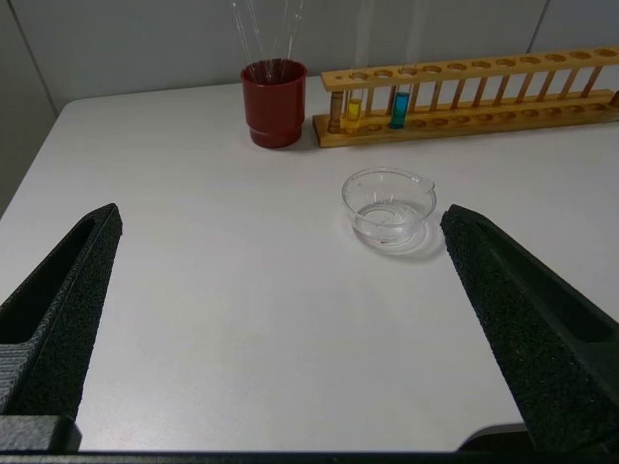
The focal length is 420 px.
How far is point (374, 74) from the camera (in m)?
0.485
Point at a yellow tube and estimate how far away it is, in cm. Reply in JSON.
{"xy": [353, 109], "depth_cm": 51.3}
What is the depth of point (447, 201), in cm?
43.9
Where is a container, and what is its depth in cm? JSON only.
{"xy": [388, 206], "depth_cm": 43.6}
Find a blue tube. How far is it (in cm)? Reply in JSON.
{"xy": [398, 109], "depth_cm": 50.8}
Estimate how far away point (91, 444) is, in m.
0.289
